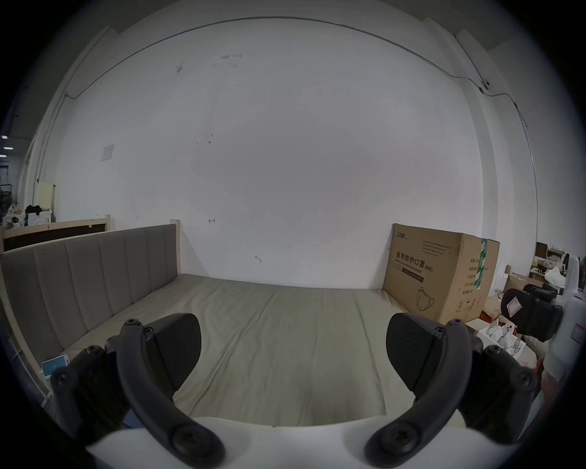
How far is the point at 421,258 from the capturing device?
31.75 inches

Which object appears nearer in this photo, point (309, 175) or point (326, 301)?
point (326, 301)

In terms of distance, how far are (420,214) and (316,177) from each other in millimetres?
880

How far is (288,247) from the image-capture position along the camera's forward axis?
111.3cm

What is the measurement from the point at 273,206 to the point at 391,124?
1.125 meters

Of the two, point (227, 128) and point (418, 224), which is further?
point (418, 224)

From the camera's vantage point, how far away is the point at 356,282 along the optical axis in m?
1.166

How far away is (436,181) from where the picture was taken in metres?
1.104

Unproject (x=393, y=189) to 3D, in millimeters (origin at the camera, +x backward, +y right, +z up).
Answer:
(-1101, 732, 336)

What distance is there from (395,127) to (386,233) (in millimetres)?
848

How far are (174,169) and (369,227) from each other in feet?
4.761

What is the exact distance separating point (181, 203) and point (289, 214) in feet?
2.518

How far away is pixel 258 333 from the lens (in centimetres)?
60.1

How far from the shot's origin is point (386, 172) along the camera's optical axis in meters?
1.084

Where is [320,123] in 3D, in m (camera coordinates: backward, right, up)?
(-1.025, 0.185, 0.764)

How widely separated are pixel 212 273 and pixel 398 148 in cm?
165.4

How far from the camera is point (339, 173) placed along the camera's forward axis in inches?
42.27

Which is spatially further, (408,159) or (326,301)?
(408,159)

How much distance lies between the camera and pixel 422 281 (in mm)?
761

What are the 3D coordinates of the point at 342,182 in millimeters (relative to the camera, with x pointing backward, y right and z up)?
(-1081, 325, 351)

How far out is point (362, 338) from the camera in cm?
59.8
